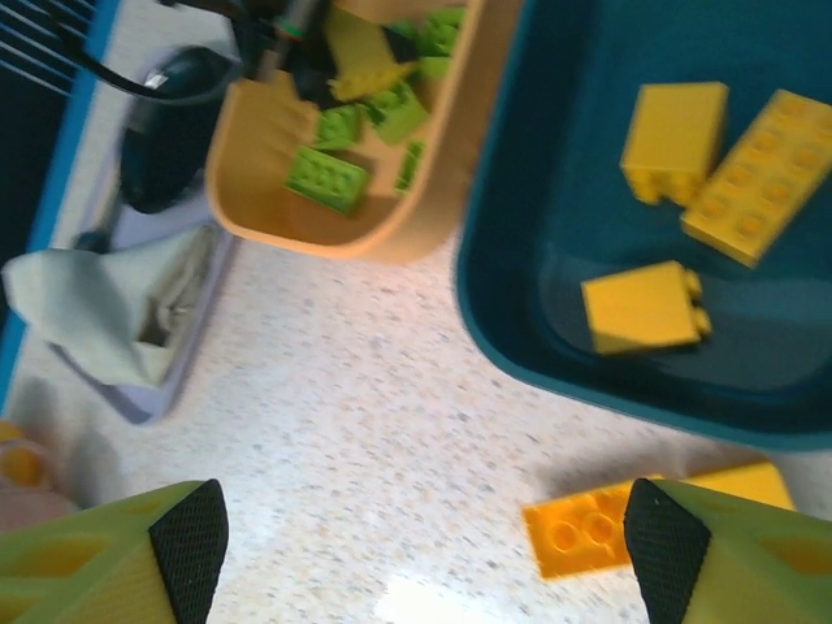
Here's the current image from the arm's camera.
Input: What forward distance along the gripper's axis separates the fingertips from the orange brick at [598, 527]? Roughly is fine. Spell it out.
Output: nine centimetres
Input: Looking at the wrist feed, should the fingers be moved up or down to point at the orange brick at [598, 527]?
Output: down
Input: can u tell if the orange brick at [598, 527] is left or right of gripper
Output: right
